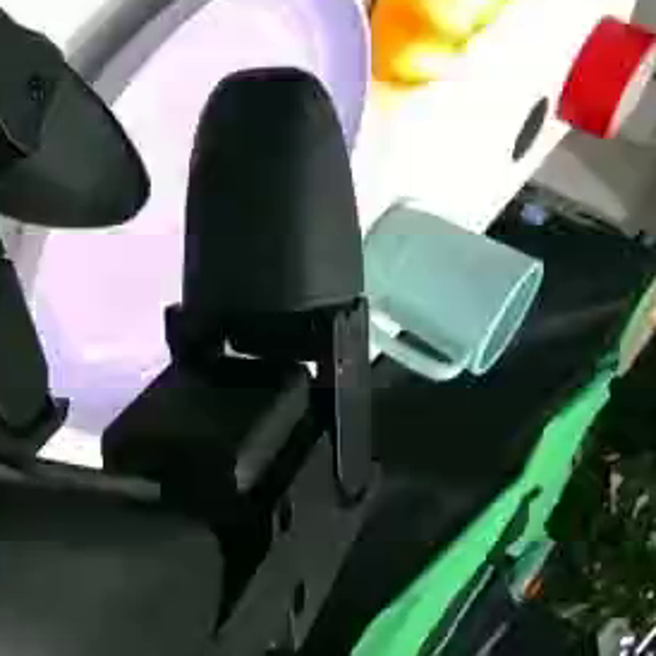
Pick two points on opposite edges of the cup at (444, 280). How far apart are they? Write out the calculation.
Real size ~ 9.3 cm
Edge pixels: (409, 367), (466, 230)
Apparent size = sqrt((466 - 409)**2 + (367 - 230)**2) = 148 px
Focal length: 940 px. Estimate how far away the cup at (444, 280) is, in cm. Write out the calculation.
Distance = focal length * real size / apparent size = 940 * 9.3 / 148 = 59.1 cm
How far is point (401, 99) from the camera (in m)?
0.518
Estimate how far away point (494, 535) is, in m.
1.091
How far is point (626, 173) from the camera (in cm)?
234.3
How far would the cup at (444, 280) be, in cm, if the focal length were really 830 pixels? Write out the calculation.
Distance = focal length * real size / apparent size = 830 * 9.3 / 148 = 52.2 cm
